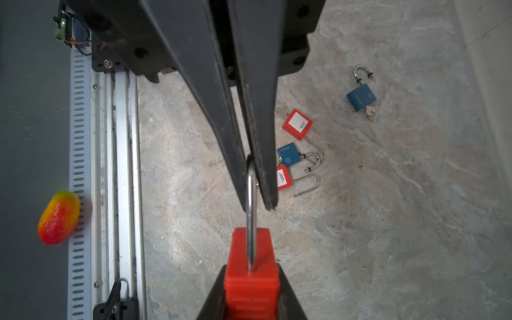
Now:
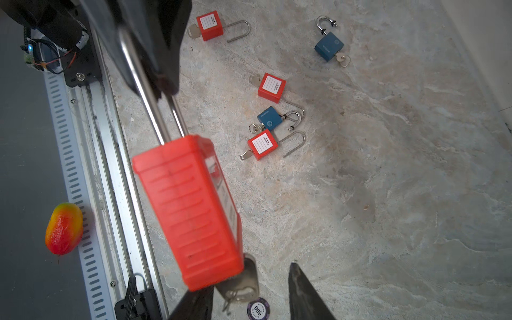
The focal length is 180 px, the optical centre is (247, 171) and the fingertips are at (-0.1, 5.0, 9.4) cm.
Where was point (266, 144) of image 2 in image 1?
[280, 179]
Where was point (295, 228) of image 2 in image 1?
[291, 271]
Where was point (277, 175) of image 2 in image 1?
[284, 213]
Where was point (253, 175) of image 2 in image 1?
[260, 207]
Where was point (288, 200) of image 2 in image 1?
[290, 241]
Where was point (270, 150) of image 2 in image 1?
[282, 187]
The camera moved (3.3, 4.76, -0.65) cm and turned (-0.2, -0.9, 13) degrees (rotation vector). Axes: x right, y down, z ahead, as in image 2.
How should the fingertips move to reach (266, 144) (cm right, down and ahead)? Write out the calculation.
Same point in image 1: (280, 179)
Lens distortion: small
Without the rotation = (280, 179) rotated by (0.2, 0.9, -13) degrees = (284, 170)
Parallax in y = 170 - 144 = 26 px
Pixels from centre = 170 - 171 = -1 px
Depth = (focal length × move down - pixels from centre × move ahead) / parallax = (180 × 4.76 - (-1) × (-0.65)) / 26 = (856.8 - 0.65) / 26 = 856.15 / 26 = 32.9 cm
Right of the camera ≈ 3.6 cm
Down from the camera ≈ -4.8 cm
Offset = (right, down, depth) - fingertips = (3.6, -4.8, 32.9) - (-0.1, 5.0, 9.4) = (3.7, -9.8, 23.5) cm
Between the fingers? no
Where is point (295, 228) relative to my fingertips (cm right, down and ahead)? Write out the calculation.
Same point in image 1: (291, 271)
Lens distortion: small, but non-square pixels can throw off triangulation
Depth ≈ 33.7 cm
Right of the camera ≈ 9.2 cm
Down from the camera ≈ 9.9 cm
Offset = (right, down, depth) - fingertips = (9.2, 9.9, 33.7) - (-0.1, 5.0, 9.4) = (9.3, 4.9, 24.3) cm
Between the fingers? no
